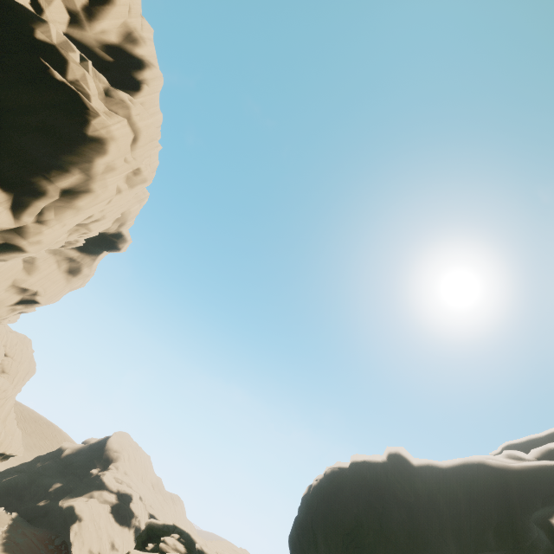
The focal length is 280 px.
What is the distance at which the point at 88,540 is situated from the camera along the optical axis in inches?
1921

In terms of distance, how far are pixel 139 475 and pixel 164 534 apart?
222 ft

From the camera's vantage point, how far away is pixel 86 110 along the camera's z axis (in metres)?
19.5

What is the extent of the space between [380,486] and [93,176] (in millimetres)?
38773

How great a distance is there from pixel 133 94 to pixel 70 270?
2558 cm

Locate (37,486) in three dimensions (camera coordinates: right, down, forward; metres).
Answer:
(-52.14, 45.54, 60.34)

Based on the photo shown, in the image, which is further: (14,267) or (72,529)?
(72,529)

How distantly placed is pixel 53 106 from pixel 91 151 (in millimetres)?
3557

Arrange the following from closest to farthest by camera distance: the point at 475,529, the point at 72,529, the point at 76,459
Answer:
the point at 475,529
the point at 72,529
the point at 76,459

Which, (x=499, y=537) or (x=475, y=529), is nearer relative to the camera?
(x=499, y=537)

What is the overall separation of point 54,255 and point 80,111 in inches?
908

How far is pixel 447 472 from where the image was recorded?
2348 cm

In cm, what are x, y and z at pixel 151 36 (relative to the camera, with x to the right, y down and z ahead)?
(-1159, -2211, 2550)

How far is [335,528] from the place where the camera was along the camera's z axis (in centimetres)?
2616

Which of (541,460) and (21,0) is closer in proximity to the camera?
(21,0)

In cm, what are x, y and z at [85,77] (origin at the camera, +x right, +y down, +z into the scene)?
(-1352, -1407, 1953)

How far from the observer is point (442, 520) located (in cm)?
2259

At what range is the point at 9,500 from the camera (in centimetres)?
5759

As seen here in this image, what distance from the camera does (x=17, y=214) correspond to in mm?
22641

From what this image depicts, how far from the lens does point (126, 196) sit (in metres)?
28.5

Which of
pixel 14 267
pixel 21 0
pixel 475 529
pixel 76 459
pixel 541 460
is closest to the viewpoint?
pixel 21 0

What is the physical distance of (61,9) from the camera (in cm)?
1964

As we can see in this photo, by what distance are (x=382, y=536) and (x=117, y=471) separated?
68.7 m
